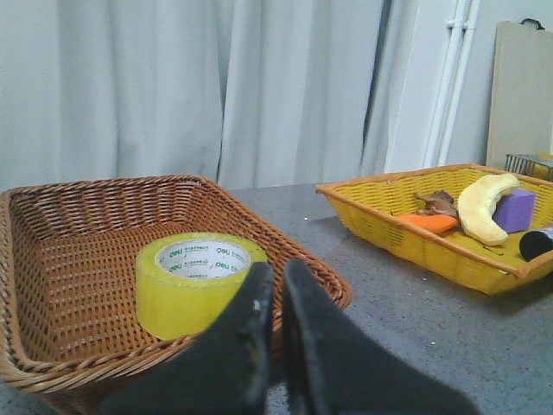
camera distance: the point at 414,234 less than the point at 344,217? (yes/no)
Yes.
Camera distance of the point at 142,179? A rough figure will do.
543mm.
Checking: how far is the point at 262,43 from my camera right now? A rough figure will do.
738mm.
